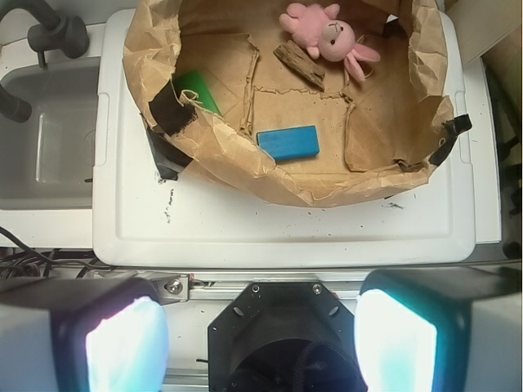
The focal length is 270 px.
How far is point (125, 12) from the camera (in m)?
0.302
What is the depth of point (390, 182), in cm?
16.3
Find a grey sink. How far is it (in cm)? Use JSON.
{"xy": [46, 146], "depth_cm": 30.2}
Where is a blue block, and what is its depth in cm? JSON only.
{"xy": [287, 143], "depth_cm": 27.7}
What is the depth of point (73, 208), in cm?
29.5
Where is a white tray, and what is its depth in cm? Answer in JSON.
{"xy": [270, 224], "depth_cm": 28.4}
